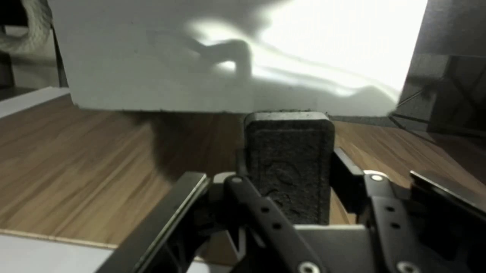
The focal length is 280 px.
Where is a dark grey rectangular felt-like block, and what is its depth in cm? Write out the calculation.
Pixel: (289, 155)
Opposite edges: (237, 163), (330, 169)
Size in the image = √((330 − 237)² + (169 − 163)²) = 93 px
Physical size ≈ 5.3 cm
Distance = focal length × physical size ÷ size in the image = 280 × 5.3 ÷ 93 = 16.0 cm
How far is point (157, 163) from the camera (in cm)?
71.1
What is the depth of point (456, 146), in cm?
100.9
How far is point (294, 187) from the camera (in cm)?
15.8
